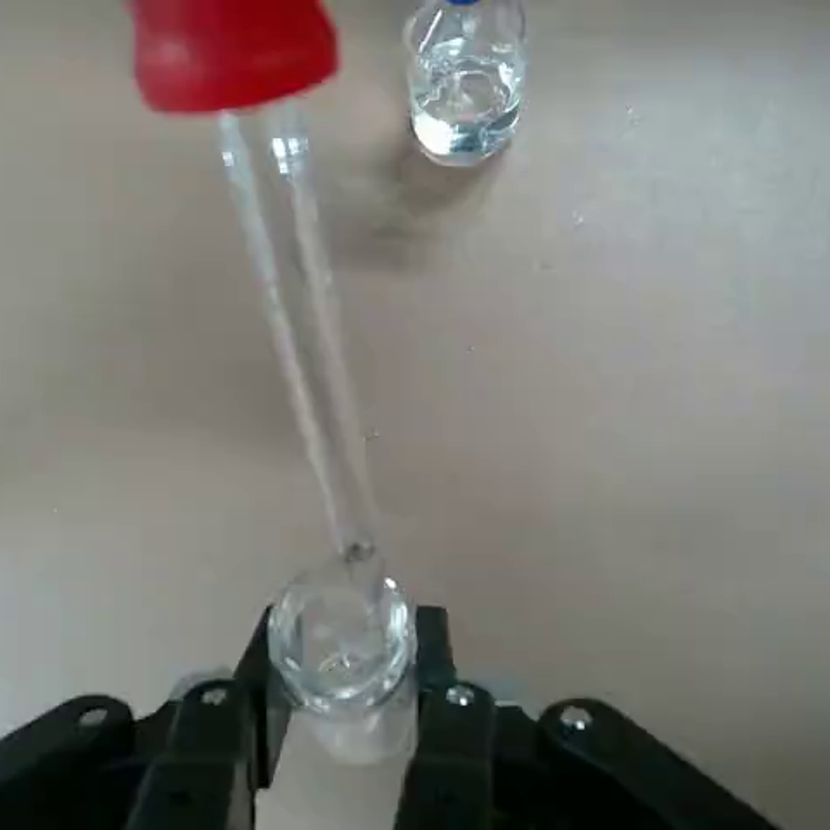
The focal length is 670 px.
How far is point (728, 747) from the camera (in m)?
0.274
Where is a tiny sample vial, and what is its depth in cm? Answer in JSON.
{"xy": [466, 44], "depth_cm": 31.1}
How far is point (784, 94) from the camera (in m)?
0.342
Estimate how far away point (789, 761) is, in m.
0.271
